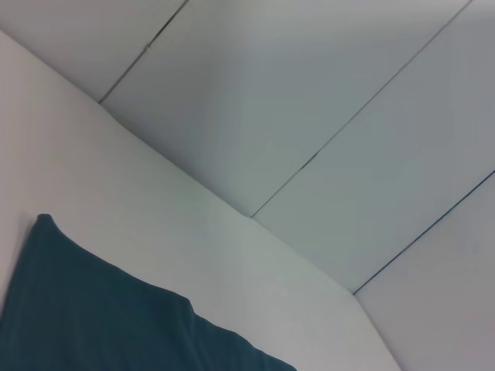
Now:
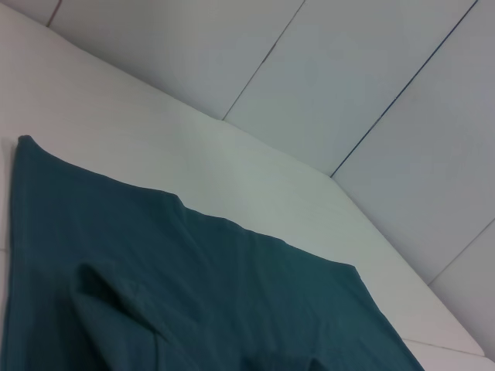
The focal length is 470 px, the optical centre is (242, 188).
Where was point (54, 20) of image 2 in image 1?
[108, 98]
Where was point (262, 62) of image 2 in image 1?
[300, 169]
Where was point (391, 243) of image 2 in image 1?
out of view
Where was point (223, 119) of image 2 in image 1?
[252, 217]
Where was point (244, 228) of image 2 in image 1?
[254, 347]
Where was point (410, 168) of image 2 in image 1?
[440, 302]
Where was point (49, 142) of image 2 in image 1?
[70, 222]
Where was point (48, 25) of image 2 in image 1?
[100, 101]
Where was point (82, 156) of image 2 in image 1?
[100, 241]
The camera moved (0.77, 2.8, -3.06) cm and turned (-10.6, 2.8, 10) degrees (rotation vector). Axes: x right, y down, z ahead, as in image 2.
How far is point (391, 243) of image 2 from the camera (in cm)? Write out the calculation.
In image 1: out of view, so can't triangulate
Depth by eye ≈ 111.3 cm
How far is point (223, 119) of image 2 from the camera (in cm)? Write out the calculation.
In image 1: (252, 217)
Lens distortion: small
With the camera's turn undone = (252, 217) rotated by (10.6, -2.8, -10) degrees = (226, 130)
Disparity in y = 130 − 119 = 11 px
Pixels from centre = 130 − 188 = -58 px
Depth = (focal length × move down − pixels from centre × move ahead) ÷ disparity = (470 × 2.8 − (-58) × (-3.06)) ÷ 11 = (1316 − 177.48) ÷ 11 = 1138.52 ÷ 11 = 103.5 cm
